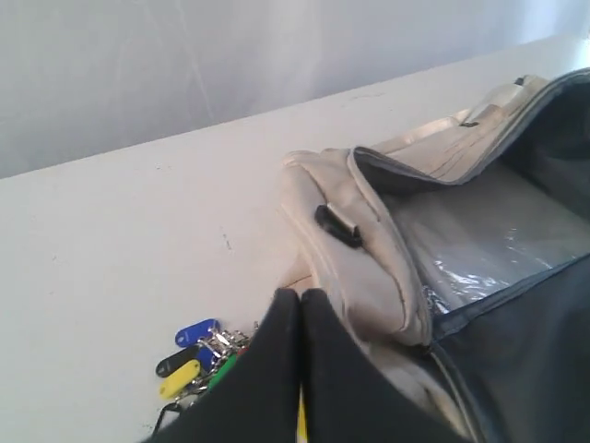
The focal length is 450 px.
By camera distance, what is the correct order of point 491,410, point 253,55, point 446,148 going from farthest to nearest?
point 253,55, point 446,148, point 491,410

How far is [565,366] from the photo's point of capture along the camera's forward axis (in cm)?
31.3

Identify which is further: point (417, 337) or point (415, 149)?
point (415, 149)

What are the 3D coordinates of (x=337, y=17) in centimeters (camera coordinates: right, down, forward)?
(7.5, -30.9, 77.3)

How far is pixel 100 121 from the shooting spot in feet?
2.48

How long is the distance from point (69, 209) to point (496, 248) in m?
0.55

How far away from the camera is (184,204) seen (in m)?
0.63

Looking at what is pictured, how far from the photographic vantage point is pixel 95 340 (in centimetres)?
48.2

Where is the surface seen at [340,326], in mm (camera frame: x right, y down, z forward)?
(10, 26, 96)

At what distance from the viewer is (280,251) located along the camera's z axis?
55.6cm

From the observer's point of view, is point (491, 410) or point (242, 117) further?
point (242, 117)

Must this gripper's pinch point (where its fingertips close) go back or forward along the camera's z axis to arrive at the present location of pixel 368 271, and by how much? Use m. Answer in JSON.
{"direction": "forward", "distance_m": 0.200}

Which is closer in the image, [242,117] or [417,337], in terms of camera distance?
[417,337]

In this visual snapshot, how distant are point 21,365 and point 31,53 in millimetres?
434

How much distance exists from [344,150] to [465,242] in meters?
0.17

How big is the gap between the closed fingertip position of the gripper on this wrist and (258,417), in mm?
55

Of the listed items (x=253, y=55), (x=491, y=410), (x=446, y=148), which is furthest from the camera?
(x=253, y=55)

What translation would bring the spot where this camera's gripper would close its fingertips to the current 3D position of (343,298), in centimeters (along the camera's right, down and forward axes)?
(3.1, 3.3, 18.0)

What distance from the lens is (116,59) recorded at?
27.64 inches

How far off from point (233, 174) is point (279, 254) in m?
0.17

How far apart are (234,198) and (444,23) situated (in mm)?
548

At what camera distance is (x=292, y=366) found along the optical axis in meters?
0.09

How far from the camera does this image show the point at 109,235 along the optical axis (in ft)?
1.94

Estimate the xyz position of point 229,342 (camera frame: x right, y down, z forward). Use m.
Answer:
(-0.064, 0.140, 0.450)

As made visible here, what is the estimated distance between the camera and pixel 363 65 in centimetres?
85.1

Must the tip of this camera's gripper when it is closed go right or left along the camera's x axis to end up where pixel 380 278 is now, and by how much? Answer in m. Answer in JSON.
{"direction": "right", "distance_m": 0.059}

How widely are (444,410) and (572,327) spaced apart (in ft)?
0.38
